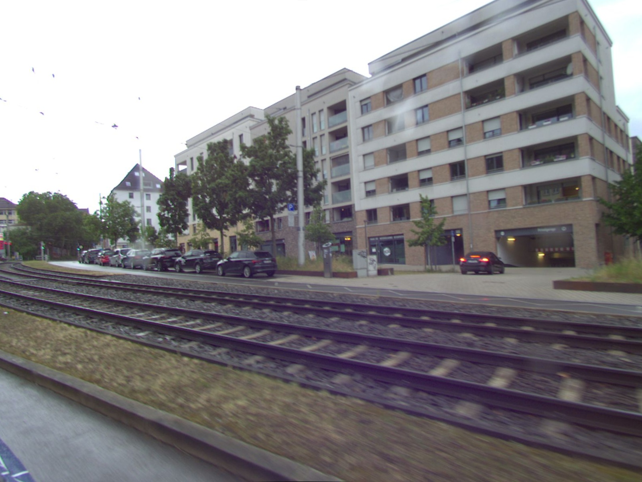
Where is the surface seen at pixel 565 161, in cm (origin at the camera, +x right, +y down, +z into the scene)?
(1763, -561, 2972)

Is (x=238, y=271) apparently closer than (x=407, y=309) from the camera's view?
No

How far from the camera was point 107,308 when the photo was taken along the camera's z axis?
1017cm

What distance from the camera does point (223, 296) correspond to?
12.9 metres

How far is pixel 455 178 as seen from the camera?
118ft

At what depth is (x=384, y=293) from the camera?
13.8 metres

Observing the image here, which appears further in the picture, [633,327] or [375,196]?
[375,196]

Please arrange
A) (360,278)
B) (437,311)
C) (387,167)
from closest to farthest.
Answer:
(437,311), (360,278), (387,167)

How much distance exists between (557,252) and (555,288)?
3222 centimetres

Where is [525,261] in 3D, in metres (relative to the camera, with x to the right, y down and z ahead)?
(18.87, 1.82, 37.87)

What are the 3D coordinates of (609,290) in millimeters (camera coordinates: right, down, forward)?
(9413, 1556, 13486)

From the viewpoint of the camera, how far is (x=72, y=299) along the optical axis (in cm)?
1204

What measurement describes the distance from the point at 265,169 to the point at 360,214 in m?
21.4

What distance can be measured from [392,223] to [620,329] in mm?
33569

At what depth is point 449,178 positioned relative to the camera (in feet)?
118

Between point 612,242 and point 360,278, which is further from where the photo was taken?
point 612,242

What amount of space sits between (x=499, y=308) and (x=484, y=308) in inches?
12.2

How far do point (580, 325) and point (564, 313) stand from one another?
4.65ft

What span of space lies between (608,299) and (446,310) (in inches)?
211

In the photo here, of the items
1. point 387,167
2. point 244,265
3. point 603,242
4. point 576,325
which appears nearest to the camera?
point 576,325

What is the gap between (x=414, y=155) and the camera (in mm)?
38316

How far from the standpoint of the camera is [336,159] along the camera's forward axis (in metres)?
47.3

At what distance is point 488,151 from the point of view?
110 feet
